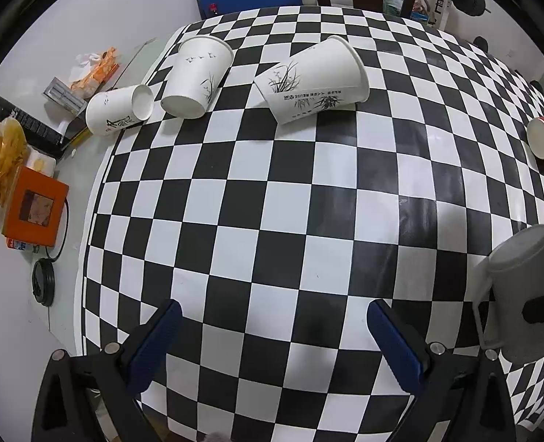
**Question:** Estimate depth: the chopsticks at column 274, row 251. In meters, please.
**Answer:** I can't tell, because I don't see any chopsticks.

